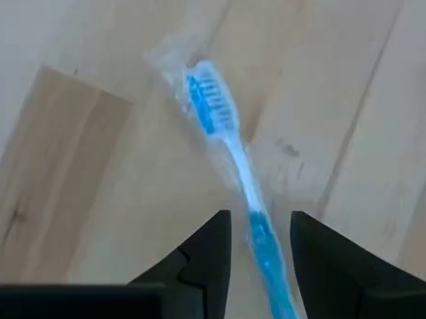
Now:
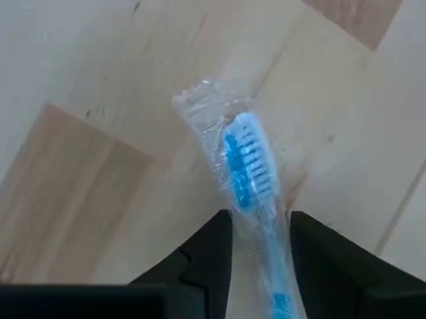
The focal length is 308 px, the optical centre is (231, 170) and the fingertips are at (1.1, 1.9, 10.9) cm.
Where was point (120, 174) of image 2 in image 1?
[107, 118]
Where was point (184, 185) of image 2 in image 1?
[159, 121]
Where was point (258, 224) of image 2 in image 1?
[226, 149]
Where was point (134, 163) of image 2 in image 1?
[118, 108]
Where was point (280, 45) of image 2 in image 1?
[225, 5]
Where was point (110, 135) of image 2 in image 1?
[96, 87]
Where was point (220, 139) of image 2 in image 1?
[185, 81]
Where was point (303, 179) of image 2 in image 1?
[260, 109]
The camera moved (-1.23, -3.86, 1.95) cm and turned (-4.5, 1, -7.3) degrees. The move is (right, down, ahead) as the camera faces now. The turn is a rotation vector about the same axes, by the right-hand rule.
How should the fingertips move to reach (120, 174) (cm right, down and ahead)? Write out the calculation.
In image 1: (107, 118)
Lens distortion: small
Corrected for the turn = (107, 118) rotated by (4.5, -1, 7.3) degrees = (108, 76)
Parallax in y = 76 - 174 = -98 px
Pixels from centre = 76 - 170 = -94 px
Depth = (focal length * move down - pixels from centre * move ahead) / parallax = (308 * (-3.86) - (-94) * 1.95) / (-98) = (-1188.88 - (-183.3)) / (-98) = -1005.58 / (-98) = 10.3 cm
Right of the camera = (x - centre x) * depth / focal length = (120 - 231) * 10.3 / 308 = -3.7 cm
Down from the camera = (y - centre y) * depth / focal length = (174 - 170) * 10.3 / 308 = 0.1 cm
From the fingertips = (right, down, depth) - fingertips = (-3.7, 0.1, 10.3) - (1.1, 1.9, 10.9) = (-4.8, -1.8, -0.6) cm
Between the fingers? no
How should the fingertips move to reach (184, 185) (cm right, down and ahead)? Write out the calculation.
In image 1: (159, 121)
Lens distortion: small
Corrected for the turn = (159, 121) rotated by (4.5, -1, 7.3) degrees = (161, 86)
Parallax in y = 86 - 185 = -99 px
Pixels from centre = 86 - 170 = -84 px
Depth = (focal length * move down - pixels from centre * move ahead) / parallax = (308 * (-3.86) - (-84) * 1.95) / (-99) = (-1188.88 - (-163.8)) / (-99) = -1025.08 / (-99) = 10.4 cm
Right of the camera = (x - centre x) * depth / focal length = (184 - 231) * 10.4 / 308 = -1.6 cm
Down from the camera = (y - centre y) * depth / focal length = (185 - 170) * 10.4 / 308 = 0.5 cm
From the fingertips = (right, down, depth) - fingertips = (-1.6, 0.5, 10.4) - (1.1, 1.9, 10.9) = (-2.7, -1.4, -0.5) cm
Between the fingers? maybe
